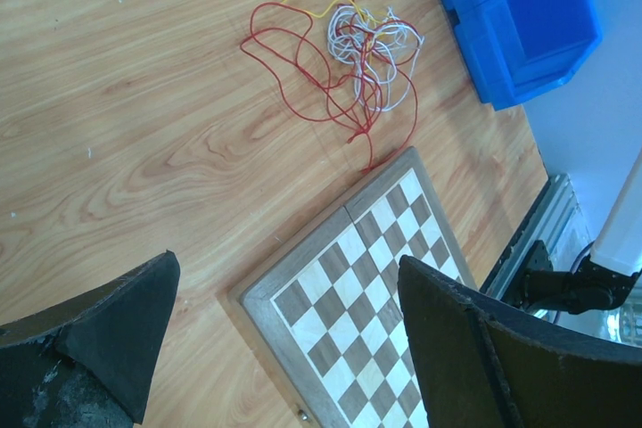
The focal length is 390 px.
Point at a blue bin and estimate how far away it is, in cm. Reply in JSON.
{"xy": [528, 39], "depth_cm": 68.9}
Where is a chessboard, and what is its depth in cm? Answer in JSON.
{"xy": [315, 300], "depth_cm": 35.6}
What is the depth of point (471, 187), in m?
0.575
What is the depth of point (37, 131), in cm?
26.2
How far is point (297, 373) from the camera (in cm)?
34.0
